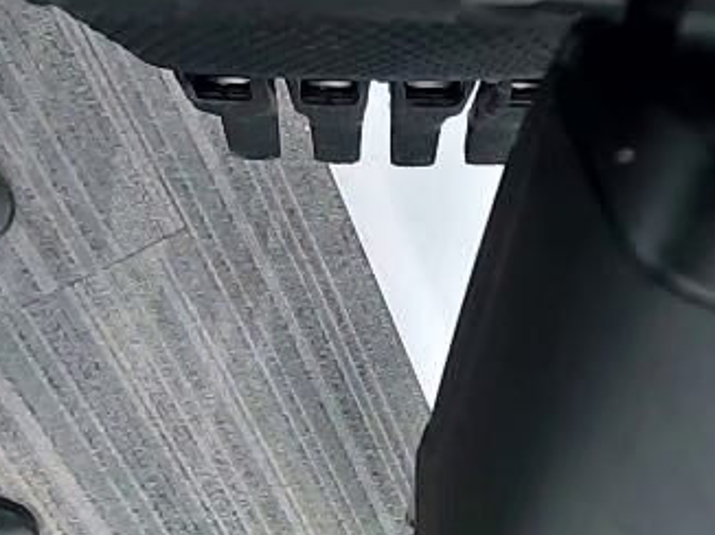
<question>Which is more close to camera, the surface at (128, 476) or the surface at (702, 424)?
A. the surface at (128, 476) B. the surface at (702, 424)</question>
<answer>B</answer>
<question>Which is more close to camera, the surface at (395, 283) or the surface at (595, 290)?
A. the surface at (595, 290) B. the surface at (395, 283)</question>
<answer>A</answer>
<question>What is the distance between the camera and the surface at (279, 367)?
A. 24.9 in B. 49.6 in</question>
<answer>A</answer>
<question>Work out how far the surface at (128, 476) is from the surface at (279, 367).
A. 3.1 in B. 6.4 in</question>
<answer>B</answer>
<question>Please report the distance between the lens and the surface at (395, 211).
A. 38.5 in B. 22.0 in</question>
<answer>B</answer>
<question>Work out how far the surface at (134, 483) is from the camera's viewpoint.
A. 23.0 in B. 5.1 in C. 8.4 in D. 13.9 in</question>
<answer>A</answer>
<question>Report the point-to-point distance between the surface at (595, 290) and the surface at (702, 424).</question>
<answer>0.4 in</answer>
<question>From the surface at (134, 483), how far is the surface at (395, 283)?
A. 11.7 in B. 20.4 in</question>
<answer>A</answer>
